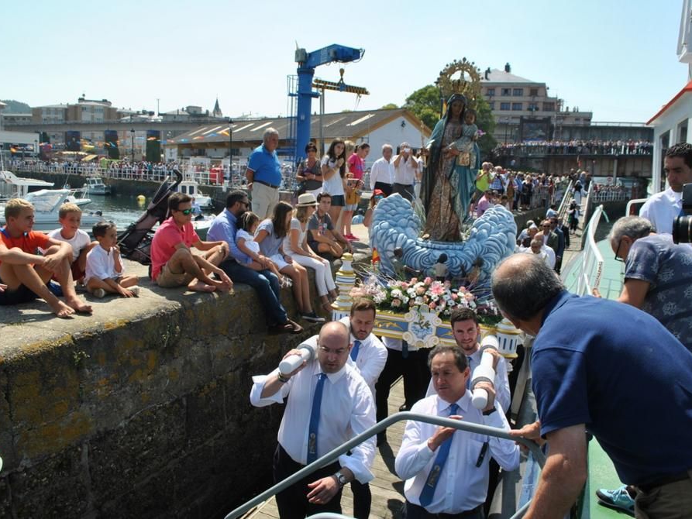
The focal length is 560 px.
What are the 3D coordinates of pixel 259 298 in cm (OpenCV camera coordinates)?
(-83, 38, 547)

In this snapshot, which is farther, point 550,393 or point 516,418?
point 516,418

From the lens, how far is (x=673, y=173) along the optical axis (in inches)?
160

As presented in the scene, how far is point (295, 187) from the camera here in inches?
728

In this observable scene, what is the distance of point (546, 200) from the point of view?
23.9 m

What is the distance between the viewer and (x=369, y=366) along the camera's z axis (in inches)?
174

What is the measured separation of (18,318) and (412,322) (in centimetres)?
323

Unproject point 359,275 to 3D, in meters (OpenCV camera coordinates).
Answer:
(0.17, 0.20, 6.99)

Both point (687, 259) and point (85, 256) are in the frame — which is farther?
point (85, 256)

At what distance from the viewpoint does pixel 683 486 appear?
1807 mm

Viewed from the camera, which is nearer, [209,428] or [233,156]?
[209,428]

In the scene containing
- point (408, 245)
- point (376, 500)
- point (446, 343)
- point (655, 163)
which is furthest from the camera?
point (655, 163)

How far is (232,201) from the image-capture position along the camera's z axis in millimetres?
5798

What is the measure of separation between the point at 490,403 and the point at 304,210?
3.97m

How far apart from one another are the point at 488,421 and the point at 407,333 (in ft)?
7.26

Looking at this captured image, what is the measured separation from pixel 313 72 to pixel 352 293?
12.8 meters

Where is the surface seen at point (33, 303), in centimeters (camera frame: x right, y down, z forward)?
(-226, 32, 412)

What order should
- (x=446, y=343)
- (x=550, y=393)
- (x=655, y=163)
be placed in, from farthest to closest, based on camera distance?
(x=655, y=163) > (x=446, y=343) > (x=550, y=393)

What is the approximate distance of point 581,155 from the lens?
137ft

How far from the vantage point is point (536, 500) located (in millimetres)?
1737

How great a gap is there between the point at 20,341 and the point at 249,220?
103 inches

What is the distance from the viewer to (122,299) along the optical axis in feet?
14.6

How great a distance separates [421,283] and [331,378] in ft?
7.23
